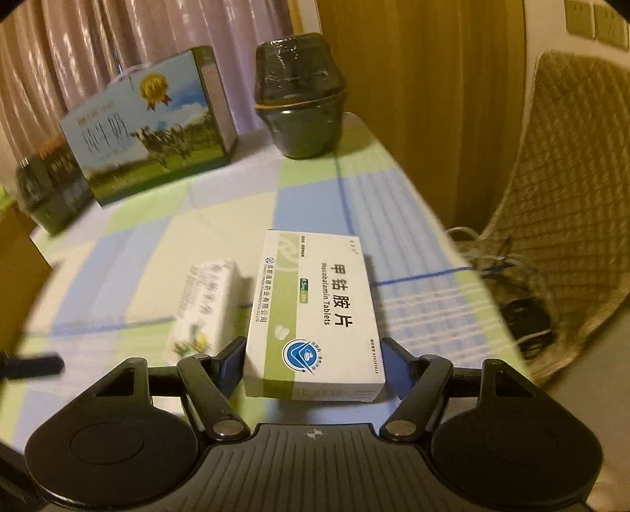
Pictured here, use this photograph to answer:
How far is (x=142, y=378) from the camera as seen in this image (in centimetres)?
7.1

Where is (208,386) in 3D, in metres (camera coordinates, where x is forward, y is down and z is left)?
(0.076, 0.032, 0.030)

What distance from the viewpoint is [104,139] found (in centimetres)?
35.4

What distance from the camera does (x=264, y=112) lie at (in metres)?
0.349

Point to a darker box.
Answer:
(49,184)

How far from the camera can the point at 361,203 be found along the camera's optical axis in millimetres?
297

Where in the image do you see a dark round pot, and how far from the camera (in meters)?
(301, 98), 0.320 meters

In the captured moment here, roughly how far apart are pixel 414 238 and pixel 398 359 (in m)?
0.163

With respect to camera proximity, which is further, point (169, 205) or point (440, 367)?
point (169, 205)

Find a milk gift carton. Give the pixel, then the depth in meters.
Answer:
(151, 126), 0.359 meters

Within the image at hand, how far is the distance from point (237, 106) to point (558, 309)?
1.431 m

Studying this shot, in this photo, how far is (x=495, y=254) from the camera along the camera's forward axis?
650mm

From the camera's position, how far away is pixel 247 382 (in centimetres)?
11.8

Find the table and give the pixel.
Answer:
[165,236]

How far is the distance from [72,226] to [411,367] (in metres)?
0.627

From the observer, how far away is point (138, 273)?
0.284 m

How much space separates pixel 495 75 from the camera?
1.548 ft

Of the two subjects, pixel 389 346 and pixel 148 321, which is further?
pixel 148 321

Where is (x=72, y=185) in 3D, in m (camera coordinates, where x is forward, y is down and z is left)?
(0.420, -0.174, 0.482)

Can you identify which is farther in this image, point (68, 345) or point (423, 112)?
point (423, 112)

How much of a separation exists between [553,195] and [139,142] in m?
0.782
